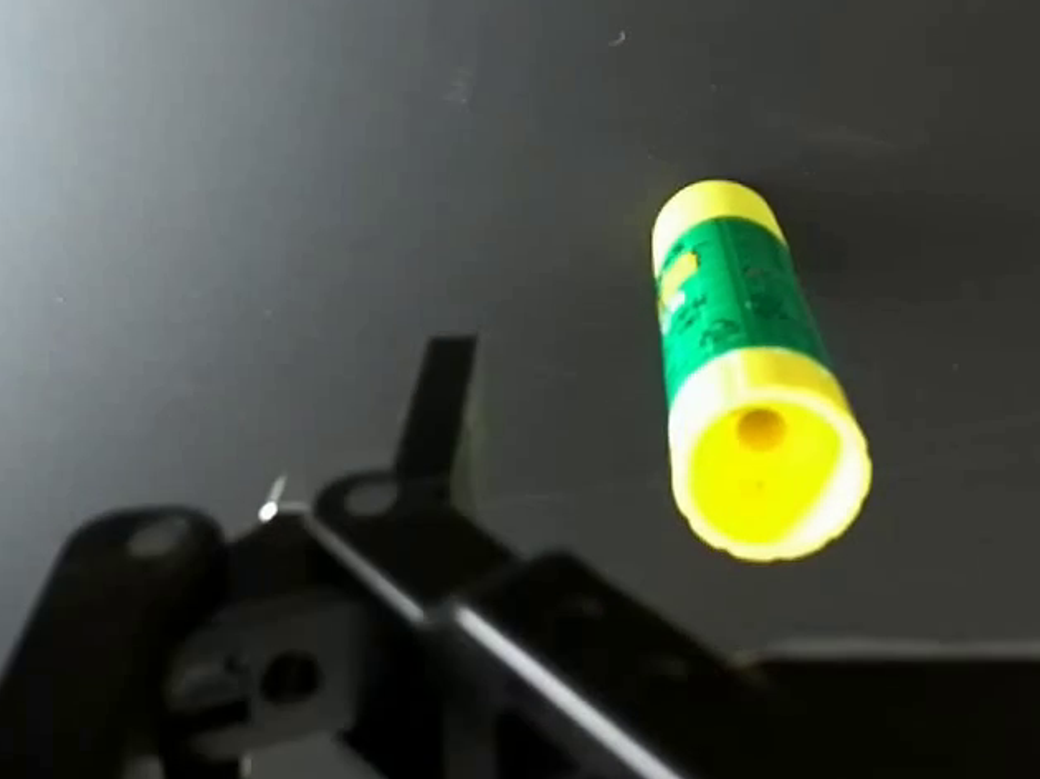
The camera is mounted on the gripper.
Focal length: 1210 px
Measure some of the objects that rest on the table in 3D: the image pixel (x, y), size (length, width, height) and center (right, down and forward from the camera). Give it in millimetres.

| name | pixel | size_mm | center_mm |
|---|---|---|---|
| green yellow glue stick | [769, 460] | [35, 32, 107] | [45, -12, 247] |

